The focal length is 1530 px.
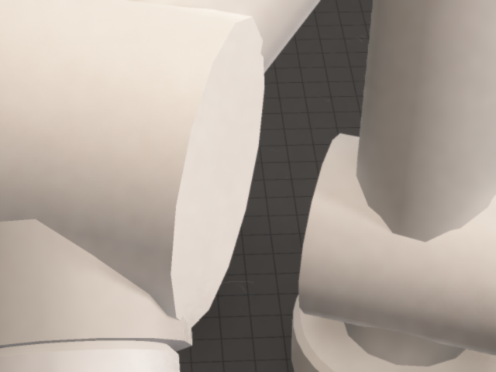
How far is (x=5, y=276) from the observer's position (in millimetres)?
463

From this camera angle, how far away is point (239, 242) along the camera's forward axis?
98.5 centimetres

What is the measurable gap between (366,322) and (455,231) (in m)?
0.08

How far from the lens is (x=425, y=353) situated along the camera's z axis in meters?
0.85

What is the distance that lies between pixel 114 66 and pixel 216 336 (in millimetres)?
476

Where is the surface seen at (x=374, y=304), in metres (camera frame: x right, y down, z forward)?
(0.067, 0.063, 0.817)

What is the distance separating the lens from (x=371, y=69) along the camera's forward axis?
2.527ft

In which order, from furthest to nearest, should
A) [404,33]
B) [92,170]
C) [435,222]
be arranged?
[435,222] → [404,33] → [92,170]

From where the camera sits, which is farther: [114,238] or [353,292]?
[353,292]

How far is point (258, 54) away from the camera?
0.52 meters

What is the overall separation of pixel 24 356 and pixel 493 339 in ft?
1.32

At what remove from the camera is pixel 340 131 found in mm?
1079

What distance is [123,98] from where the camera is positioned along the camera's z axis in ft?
1.49

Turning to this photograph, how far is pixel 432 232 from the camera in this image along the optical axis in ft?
2.61

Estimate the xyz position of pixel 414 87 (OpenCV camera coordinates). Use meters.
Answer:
(0.081, -0.048, 0.748)

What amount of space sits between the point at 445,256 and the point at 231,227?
289 mm

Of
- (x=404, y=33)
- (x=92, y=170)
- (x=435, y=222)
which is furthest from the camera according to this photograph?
(x=435, y=222)

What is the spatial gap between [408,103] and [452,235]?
82 mm

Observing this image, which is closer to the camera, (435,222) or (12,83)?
(12,83)

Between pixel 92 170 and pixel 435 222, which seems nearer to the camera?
pixel 92 170

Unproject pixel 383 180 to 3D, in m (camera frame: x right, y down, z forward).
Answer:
(0.070, -0.003, 0.790)

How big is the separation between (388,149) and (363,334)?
0.13 metres

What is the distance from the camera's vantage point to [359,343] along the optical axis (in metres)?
0.86
